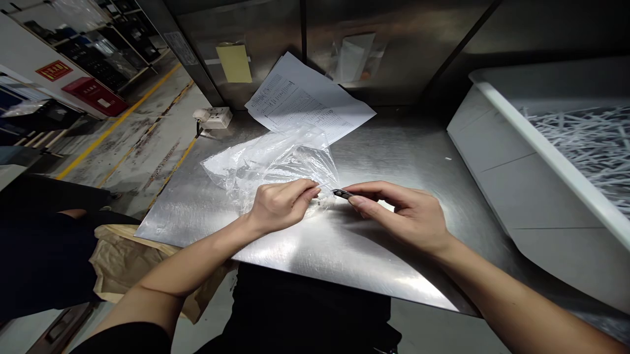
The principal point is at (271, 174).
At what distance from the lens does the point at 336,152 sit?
14.45 inches

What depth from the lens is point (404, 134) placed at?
363 millimetres

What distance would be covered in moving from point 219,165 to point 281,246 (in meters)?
0.288

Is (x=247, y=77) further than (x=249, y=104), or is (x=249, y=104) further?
(x=249, y=104)

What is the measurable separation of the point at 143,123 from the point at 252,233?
8.996ft

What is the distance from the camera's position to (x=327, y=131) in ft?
1.347

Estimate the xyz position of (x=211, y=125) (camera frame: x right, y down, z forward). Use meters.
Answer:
(-0.189, -0.206, 0.483)

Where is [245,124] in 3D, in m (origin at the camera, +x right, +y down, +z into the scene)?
(-0.080, -0.214, 0.489)

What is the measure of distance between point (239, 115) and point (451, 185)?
58.0 cm

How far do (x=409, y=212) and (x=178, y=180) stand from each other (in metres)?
0.474

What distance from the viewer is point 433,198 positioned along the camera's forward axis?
0.558 feet

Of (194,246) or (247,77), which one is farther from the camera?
(247,77)

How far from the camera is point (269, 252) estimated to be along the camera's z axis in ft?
0.915

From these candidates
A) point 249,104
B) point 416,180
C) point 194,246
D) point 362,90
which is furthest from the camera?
point 249,104

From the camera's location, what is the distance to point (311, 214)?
297 mm

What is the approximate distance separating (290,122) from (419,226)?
0.394 meters

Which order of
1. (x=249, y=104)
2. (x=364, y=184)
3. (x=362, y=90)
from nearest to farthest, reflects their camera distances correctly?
1. (x=364, y=184)
2. (x=362, y=90)
3. (x=249, y=104)

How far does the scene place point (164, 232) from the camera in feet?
1.112

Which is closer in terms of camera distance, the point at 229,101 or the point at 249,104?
the point at 249,104

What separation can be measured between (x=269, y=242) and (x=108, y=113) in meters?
3.181

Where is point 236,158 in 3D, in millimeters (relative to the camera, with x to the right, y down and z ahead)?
(-90, -58, 407)

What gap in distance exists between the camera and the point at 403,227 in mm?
171

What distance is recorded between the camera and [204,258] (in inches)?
9.44
